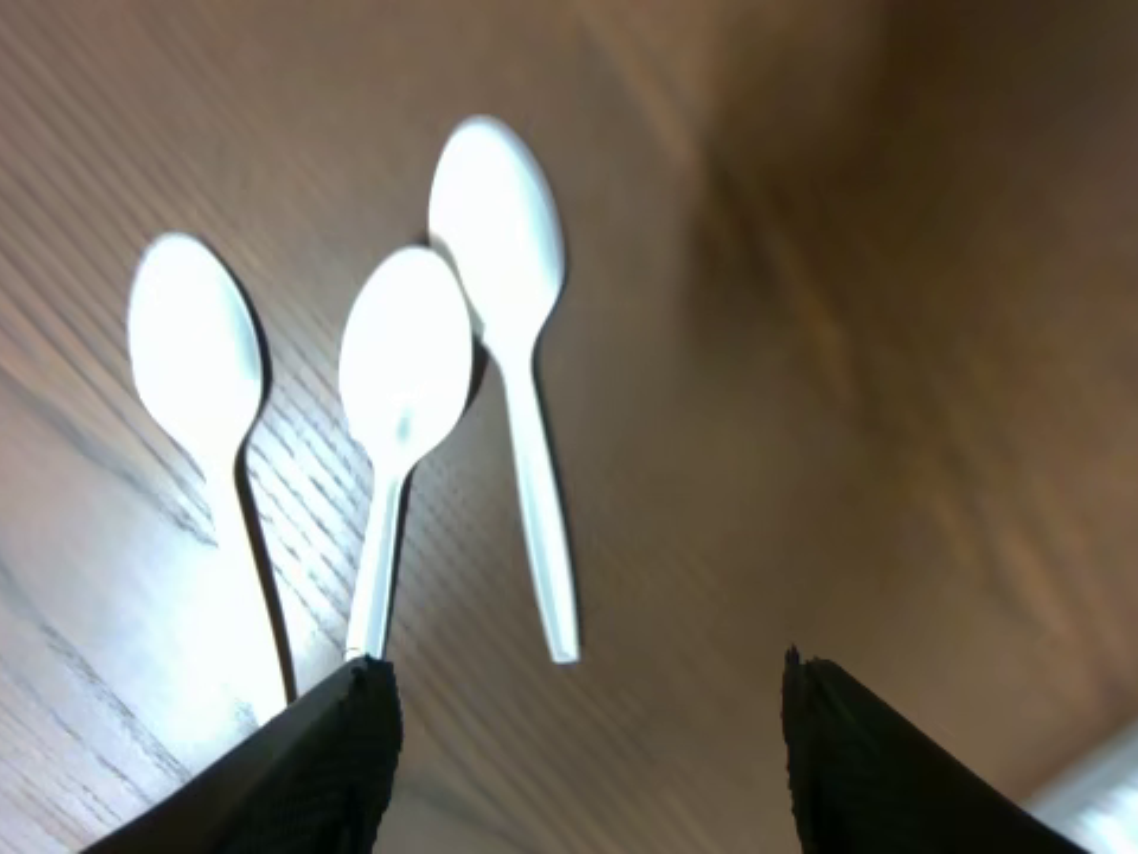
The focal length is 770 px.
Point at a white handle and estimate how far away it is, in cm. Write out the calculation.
Pixel: (532, 442)
Opposite edges: (519, 361), (565, 662)
Apparent span = sqrt((565 - 519)^2 + (662 - 361)^2) = 304 px
Actual span: about 10.1 cm
Distance = focal length * actual span / apparent span = 770 * 10.1 / 304 = 25.6 cm
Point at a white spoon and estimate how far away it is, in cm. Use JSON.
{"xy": [193, 340], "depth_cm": 22.3}
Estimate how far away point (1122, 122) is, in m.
0.23
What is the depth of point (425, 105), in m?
0.21
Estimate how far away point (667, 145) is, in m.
0.22
